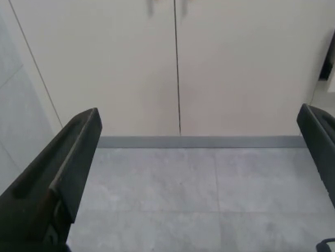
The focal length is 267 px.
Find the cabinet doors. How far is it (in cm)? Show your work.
Location: (182, 50)
Endpoints: (178, 56), (324, 56)
Apparent size = 324 − 178 = 146 px
True size ≈ 41.7 cm
Depth = focal length × true size / apparent size = 267 × 41.7 / 146 = 76.3 cm
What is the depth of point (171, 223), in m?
0.825
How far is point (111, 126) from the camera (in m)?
0.929
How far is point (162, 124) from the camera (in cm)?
92.9
